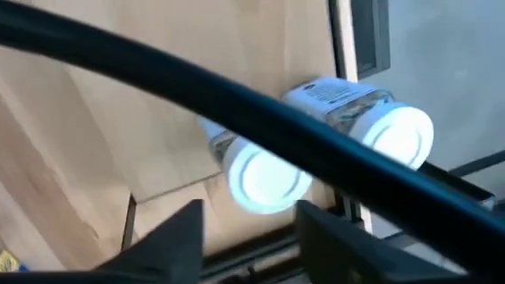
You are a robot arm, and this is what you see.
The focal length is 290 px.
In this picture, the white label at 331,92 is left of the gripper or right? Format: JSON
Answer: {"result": "right"}
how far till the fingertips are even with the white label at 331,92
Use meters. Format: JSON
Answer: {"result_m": 0.110}
